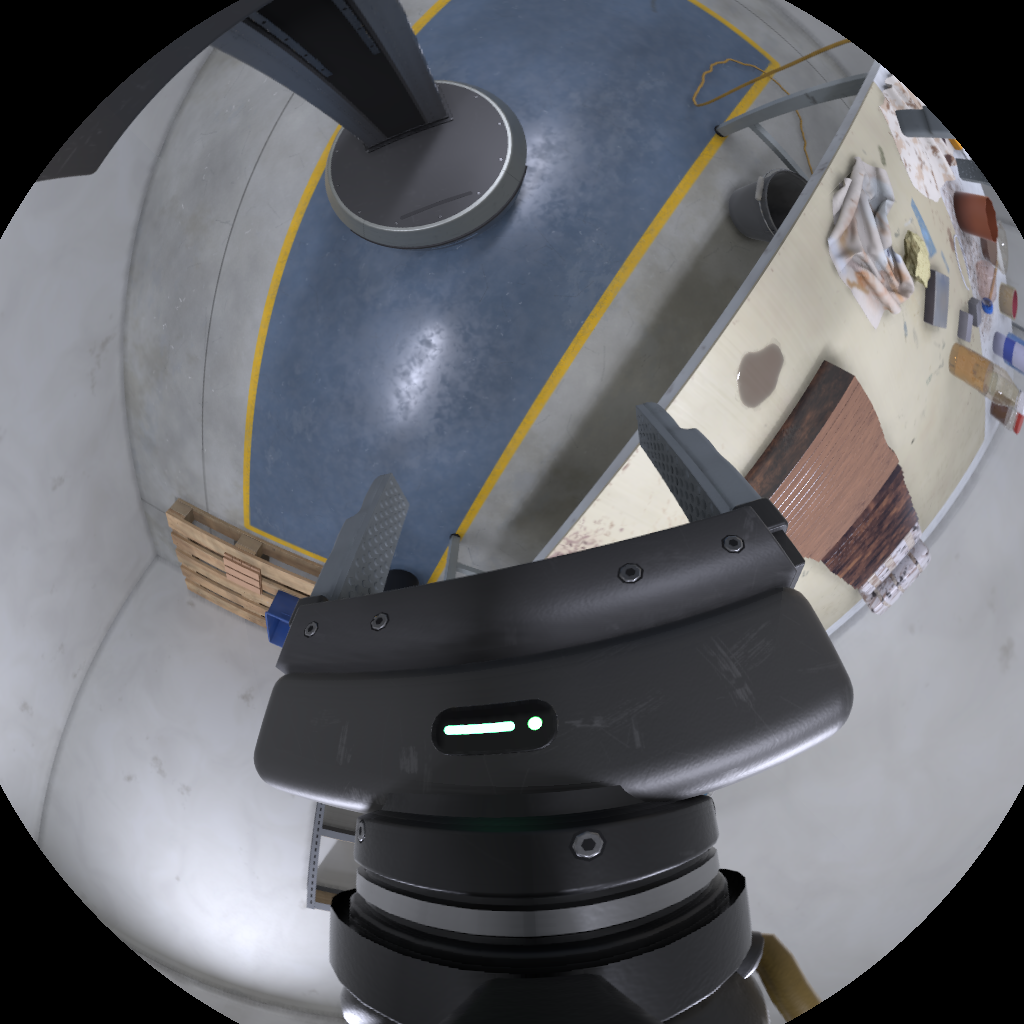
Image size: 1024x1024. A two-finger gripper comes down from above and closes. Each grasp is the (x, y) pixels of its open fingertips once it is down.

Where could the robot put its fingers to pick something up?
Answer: [[839, 171], [846, 233]]

